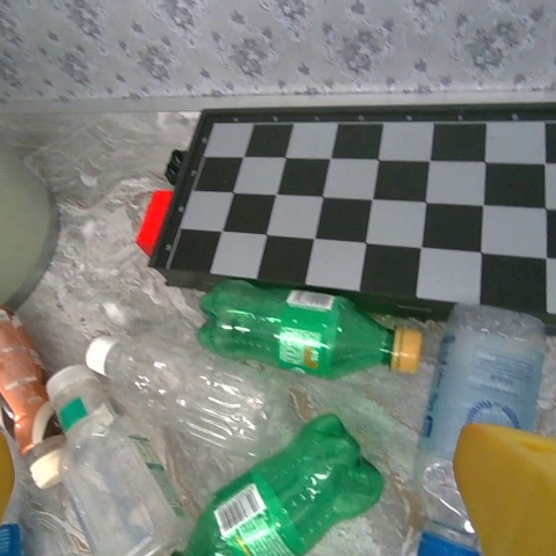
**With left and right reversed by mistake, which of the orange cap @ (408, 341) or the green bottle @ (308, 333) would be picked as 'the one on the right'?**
the green bottle

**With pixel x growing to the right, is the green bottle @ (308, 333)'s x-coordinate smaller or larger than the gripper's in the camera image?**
larger

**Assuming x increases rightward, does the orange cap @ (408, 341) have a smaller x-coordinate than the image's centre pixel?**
no

